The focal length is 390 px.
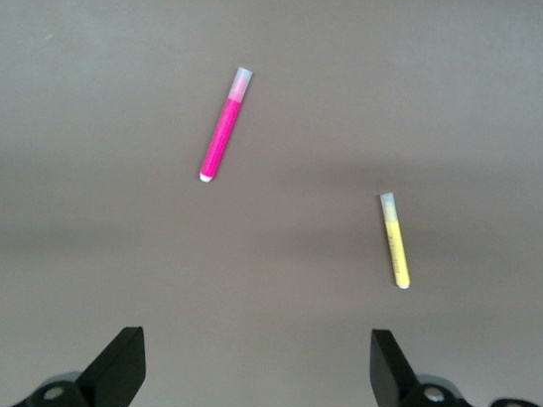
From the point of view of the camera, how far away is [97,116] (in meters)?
0.428

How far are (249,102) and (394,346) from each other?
13.69 inches

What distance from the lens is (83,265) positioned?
476 mm

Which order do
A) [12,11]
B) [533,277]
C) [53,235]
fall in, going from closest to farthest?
1. [12,11]
2. [53,235]
3. [533,277]

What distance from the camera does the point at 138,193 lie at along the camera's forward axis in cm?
45.4

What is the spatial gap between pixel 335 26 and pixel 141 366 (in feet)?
1.263

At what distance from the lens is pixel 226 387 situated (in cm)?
53.6

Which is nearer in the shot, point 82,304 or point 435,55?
point 435,55

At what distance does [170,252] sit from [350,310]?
24.7 cm

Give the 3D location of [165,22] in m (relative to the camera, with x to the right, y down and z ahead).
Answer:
(-0.111, -0.191, 0.404)

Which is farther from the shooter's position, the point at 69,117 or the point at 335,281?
the point at 335,281

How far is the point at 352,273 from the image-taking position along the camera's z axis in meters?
0.496

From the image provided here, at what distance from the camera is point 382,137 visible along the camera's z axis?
1.470 feet

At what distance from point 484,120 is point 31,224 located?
1.812ft

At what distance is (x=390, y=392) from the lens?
0.120m

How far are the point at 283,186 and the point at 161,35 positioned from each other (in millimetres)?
211

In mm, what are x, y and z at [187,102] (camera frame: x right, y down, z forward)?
(-93, -112, 428)

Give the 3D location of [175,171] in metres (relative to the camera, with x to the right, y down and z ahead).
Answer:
(-0.111, -0.037, 0.449)

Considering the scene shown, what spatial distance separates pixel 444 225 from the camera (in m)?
0.484

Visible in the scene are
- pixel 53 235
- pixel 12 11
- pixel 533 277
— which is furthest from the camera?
pixel 533 277

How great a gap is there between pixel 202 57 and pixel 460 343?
1.676 feet

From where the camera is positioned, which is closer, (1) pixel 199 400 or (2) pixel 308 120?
(2) pixel 308 120

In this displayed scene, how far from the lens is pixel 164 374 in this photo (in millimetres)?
525
